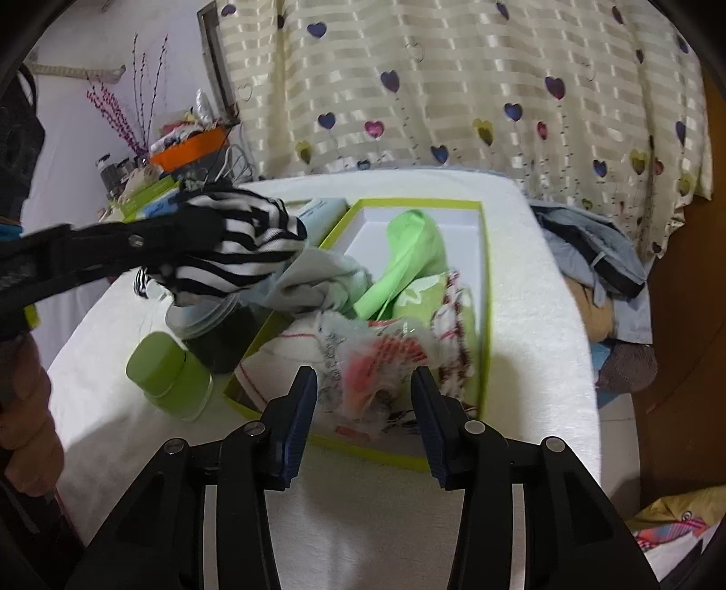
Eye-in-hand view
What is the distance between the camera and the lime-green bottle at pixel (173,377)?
Approx. 16.0 cm.
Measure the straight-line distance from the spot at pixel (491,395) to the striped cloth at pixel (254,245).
Approx. 16.2 cm.
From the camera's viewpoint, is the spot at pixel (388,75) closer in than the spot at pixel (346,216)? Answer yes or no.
No.
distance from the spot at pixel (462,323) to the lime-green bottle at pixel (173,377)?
Approx. 19.5 cm.
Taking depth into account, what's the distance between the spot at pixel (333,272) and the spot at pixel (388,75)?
Approx. 64.4 cm.
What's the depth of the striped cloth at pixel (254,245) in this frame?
Approx. 11.4 cm.
